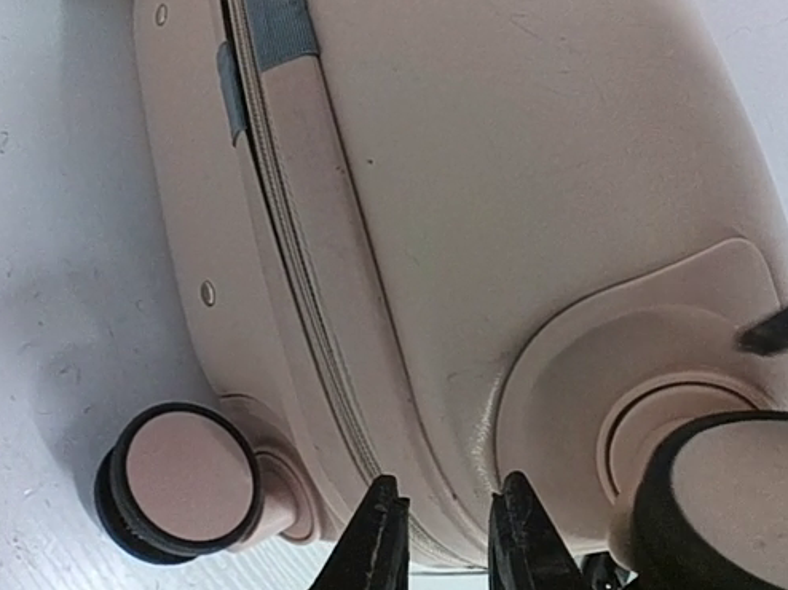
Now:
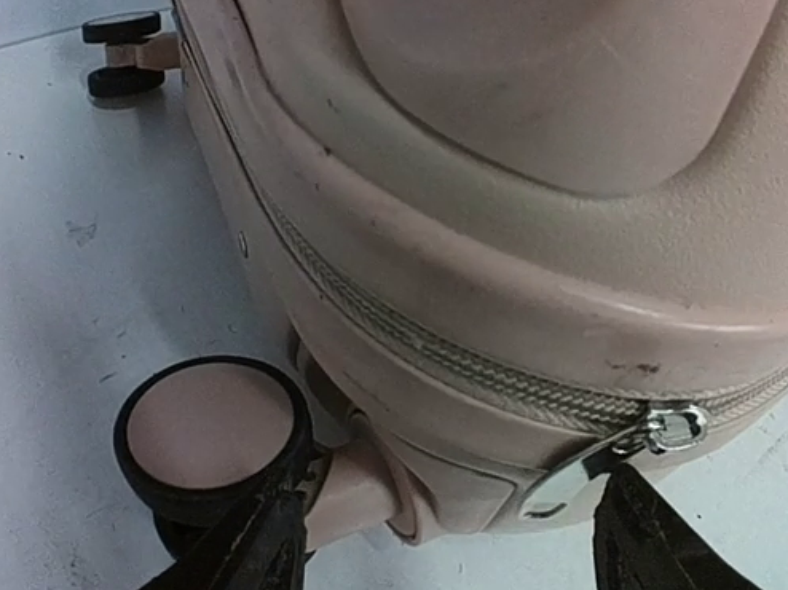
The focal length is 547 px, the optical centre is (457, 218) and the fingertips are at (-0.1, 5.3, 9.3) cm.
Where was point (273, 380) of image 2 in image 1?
[232, 437]
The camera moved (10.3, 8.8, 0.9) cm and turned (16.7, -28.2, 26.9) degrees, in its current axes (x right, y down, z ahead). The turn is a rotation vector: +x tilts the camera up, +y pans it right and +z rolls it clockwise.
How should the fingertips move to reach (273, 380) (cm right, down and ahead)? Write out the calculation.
Match in image 1: (232, 437)
Lens distortion: large, but it has little effect on this depth
Without the rotation = (232, 437) rotated by (-16.7, 28.2, -26.9) degrees = (674, 669)
Parallax in x = 674 - 273 = 401 px
Pixels from centre = 674 - 457 = 217 px
Depth = (focal length * move right - pixels from centre * move ahead) / parallax = (547 * 10.3 - 217 * 0.9) / 401 = (5634.1 - 195.3) / 401 = 5438.8 / 401 = 13.6 cm
Right of the camera: about -4.9 cm
Down from the camera: about 4.3 cm
Offset = (right, down, depth) - fingertips = (-4.9, 4.3, 13.6) - (-0.1, 5.3, 9.3) = (-4.8, -1.0, 4.3) cm
Between the fingers? no
